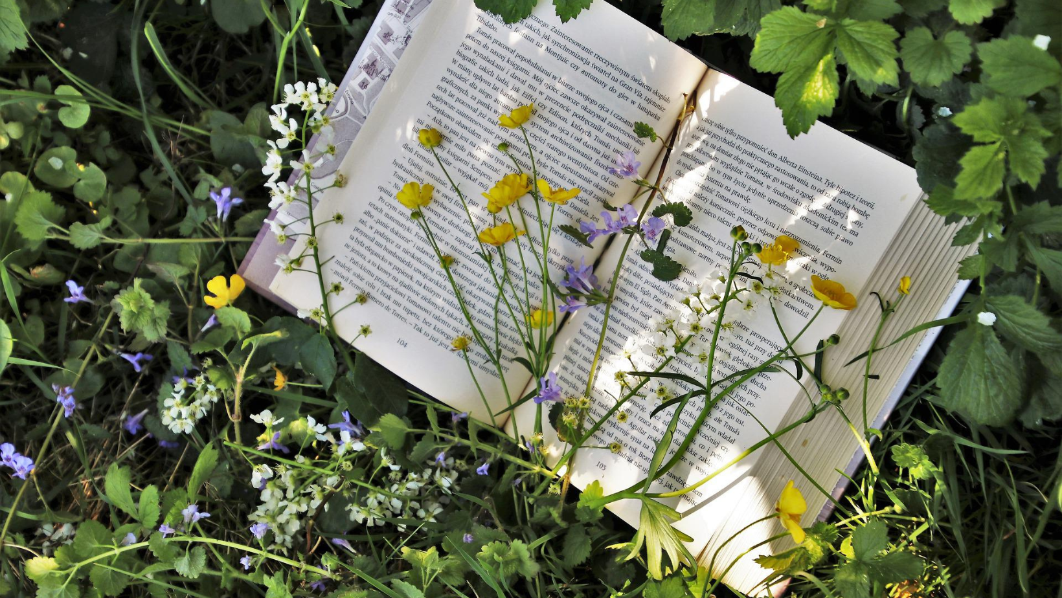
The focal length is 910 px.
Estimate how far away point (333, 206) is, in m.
0.450
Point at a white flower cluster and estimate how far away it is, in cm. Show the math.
Position in the image: (292, 134)
Edge pixels: (277, 238), (320, 79)
Span in pixels = √((320 − 277)² + (238 − 79)²) = 165 px
Actual span ≈ 8.0 cm
Depth = focal length × actual span / span in pixels = 910 × 8.0 / 165 = 44.1 cm
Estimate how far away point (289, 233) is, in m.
0.452
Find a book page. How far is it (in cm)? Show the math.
Position in the image: (767, 207)
Edge pixels: (614, 509), (826, 127)
Span in pixels = √((826 − 614)² + (509 − 127)²) = 437 px
Actual span ≈ 20.2 cm
Depth = focal length × actual span / span in pixels = 910 × 20.2 / 437 = 42.1 cm
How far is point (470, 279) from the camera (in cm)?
44.0
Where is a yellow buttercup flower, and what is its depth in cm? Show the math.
Position in the image: (791, 511)
Edge pixels: (789, 480), (796, 543)
Span in pixels = √((796 − 789)² + (543 − 480)²) = 63 px
Actual span ≈ 2.7 cm
Depth = focal length × actual span / span in pixels = 910 × 2.7 / 63 = 39.0 cm
